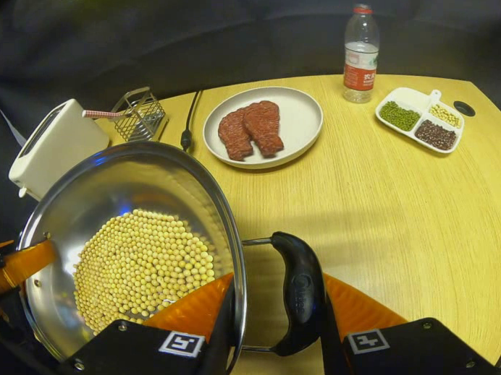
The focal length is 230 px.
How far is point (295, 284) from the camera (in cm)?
10.8
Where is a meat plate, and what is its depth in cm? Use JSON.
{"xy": [300, 108], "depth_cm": 40.9}
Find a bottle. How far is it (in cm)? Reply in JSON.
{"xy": [360, 37], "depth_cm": 28.9}
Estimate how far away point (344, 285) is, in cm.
11.5
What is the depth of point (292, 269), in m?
0.116
